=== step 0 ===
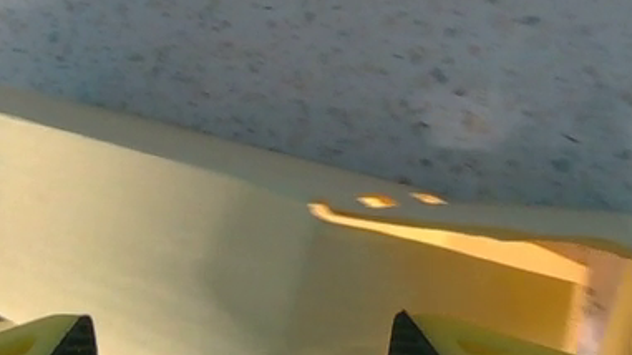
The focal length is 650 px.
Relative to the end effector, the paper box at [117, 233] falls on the left.
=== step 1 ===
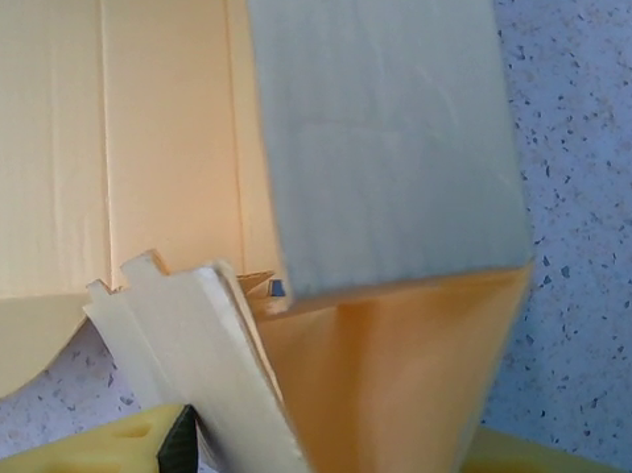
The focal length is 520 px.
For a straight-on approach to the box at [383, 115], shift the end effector 0.9 centimetres to the right and 6.0 centimetres up.
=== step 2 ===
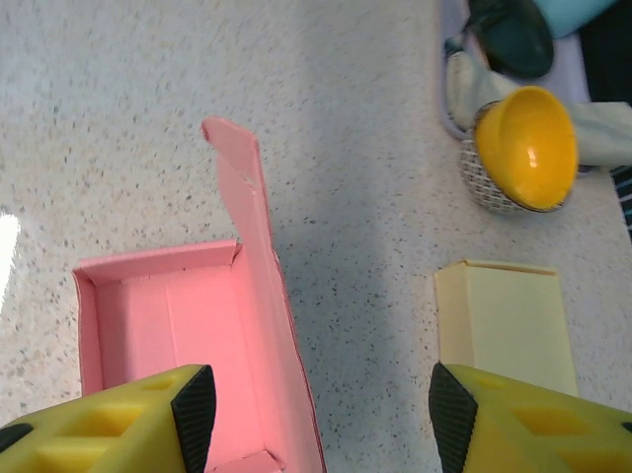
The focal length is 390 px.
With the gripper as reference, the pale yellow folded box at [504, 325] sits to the right.
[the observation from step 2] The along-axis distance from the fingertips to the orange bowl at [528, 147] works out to 31.3 centimetres.
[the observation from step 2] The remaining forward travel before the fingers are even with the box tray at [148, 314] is 15.5 centimetres.
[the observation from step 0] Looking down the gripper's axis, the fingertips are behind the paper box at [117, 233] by 2.7 centimetres.
